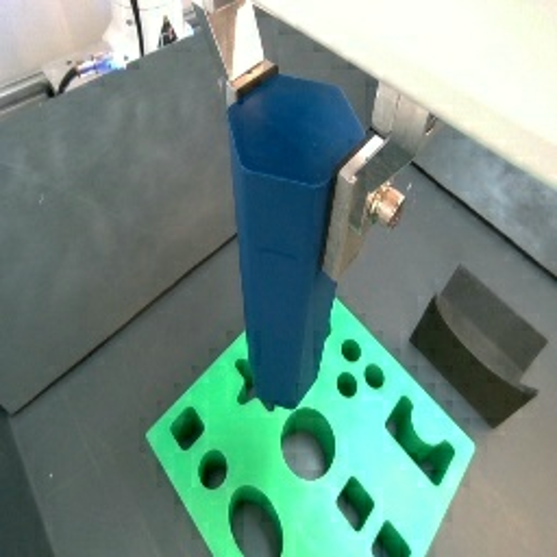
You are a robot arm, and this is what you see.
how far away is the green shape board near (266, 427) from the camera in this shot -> About 32.9cm
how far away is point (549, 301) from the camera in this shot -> About 48.3cm
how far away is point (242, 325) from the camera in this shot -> About 44.3cm
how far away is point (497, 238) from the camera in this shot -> About 53.8cm
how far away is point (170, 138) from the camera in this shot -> About 45.1cm
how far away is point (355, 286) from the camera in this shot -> About 48.2cm
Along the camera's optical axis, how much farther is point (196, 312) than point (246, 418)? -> About 11.9cm
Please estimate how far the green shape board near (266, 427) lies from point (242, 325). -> About 13.5cm
